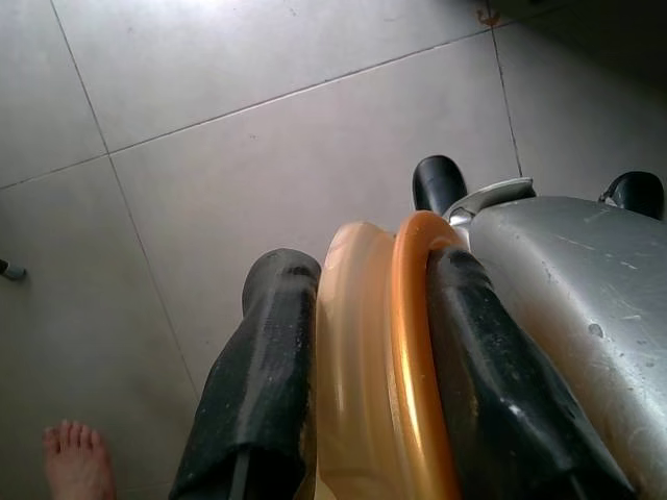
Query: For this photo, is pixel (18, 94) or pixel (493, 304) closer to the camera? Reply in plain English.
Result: Pixel (493, 304) is closer to the camera.
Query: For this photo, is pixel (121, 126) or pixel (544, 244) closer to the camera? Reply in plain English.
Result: Pixel (544, 244) is closer to the camera.
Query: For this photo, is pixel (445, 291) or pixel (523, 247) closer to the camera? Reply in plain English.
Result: Pixel (445, 291) is closer to the camera.
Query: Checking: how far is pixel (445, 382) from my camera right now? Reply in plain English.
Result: I'd estimate 6.8cm.
